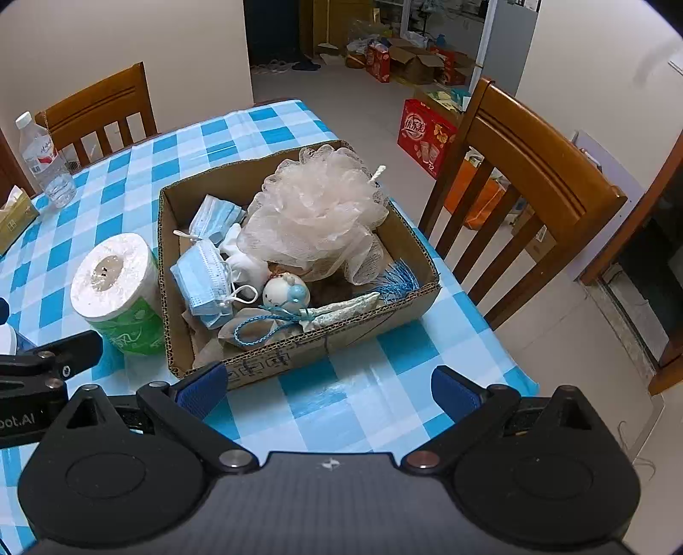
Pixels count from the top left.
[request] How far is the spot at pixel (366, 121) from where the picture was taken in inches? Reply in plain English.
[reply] 81.1 inches or so.
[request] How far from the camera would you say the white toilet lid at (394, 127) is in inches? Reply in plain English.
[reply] There isn't a white toilet lid in this view.
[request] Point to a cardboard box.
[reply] (299, 354)
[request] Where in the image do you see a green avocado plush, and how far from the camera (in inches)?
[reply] No green avocado plush in view, so I can't say.
